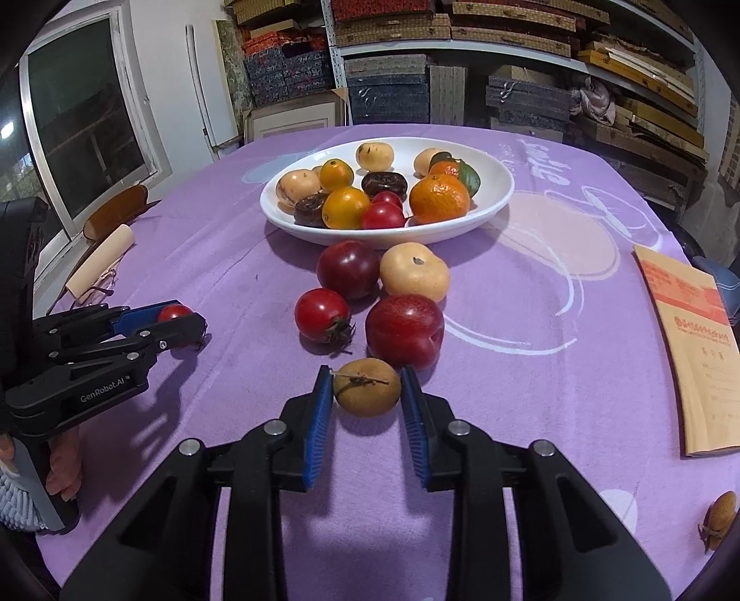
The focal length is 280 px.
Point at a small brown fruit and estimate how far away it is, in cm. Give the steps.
Pixel: (366, 384)
Edges: (367, 358), (367, 417)
Apparent span = 417 - 358 = 59 px
Actual span ≈ 2.5 cm
Depth = focal length * actual span / apparent span = 280 * 2.5 / 59 = 11.9 cm
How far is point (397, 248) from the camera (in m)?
0.175
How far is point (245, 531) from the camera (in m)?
0.039
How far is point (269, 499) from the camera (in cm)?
4.8
